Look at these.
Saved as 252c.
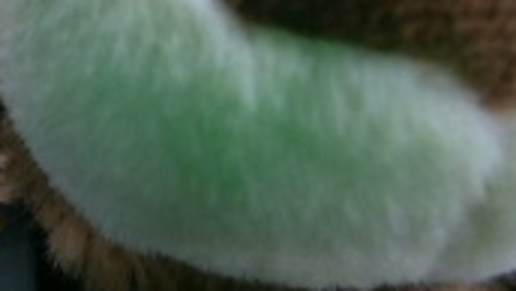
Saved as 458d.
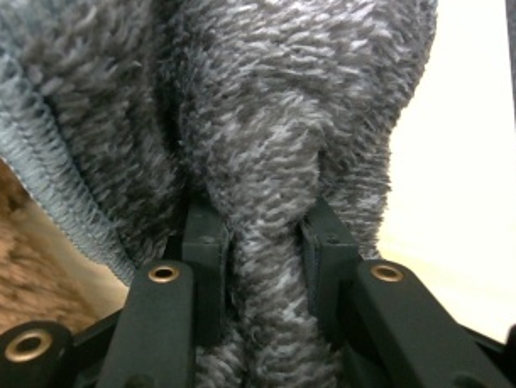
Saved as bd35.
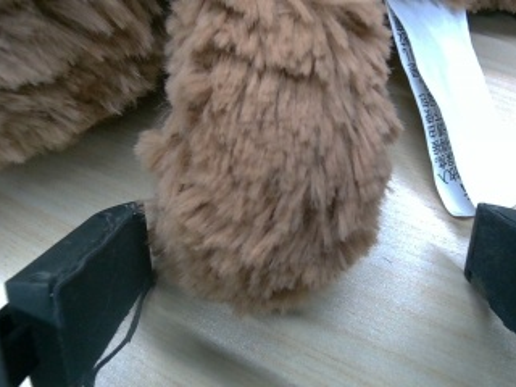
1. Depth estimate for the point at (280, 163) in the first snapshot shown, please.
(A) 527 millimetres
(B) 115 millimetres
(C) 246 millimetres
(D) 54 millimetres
(D)
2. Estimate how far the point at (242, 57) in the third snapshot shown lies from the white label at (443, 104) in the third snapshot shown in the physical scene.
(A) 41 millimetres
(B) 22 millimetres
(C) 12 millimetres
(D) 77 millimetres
(D)
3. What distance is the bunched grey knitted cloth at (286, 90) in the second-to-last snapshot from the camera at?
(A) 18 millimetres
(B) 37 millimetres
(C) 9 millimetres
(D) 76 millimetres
(D)
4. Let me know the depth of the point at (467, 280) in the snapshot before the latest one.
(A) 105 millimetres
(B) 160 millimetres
(B)
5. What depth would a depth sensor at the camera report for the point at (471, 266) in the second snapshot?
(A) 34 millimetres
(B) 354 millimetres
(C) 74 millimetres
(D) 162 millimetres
(D)
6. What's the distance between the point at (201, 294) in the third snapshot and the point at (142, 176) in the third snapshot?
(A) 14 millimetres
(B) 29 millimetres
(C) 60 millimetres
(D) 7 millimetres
(C)
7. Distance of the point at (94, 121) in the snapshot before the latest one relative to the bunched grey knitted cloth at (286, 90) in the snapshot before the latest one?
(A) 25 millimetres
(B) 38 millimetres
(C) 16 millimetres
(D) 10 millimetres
(B)
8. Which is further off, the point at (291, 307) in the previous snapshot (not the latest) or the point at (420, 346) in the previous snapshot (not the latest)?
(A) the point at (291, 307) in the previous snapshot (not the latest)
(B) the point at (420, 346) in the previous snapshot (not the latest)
(A)
